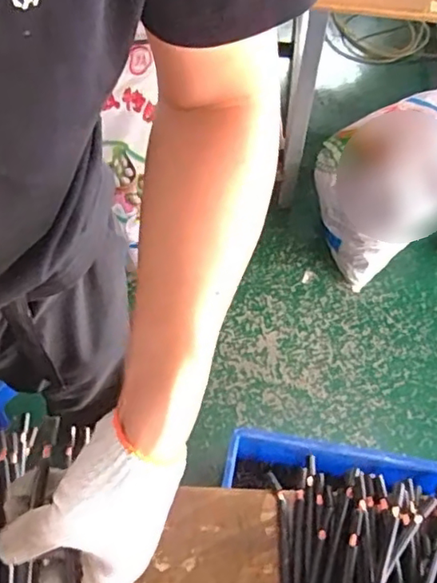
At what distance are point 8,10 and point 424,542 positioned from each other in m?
0.526

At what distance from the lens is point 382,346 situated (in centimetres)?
149.7

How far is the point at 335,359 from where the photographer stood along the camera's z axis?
149.0 centimetres

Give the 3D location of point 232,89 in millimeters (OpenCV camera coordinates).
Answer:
(10, -132, 375)

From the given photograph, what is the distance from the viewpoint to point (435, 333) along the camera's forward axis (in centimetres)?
152.7

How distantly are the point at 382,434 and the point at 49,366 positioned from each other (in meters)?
1.009

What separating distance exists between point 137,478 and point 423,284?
139.2 centimetres

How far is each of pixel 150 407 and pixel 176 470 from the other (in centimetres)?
4.9

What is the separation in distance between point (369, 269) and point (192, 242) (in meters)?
1.262

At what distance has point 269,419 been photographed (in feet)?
4.670

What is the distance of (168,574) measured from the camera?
54.4 centimetres

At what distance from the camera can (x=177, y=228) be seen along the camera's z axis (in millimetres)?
393

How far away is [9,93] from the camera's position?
282mm

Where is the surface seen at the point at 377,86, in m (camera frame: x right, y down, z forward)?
(0.605, -0.779, 2.173)

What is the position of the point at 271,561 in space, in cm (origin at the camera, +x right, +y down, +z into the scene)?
(5.0, 24.7, 55.0)

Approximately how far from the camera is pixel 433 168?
155.4 cm

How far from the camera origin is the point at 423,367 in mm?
1493
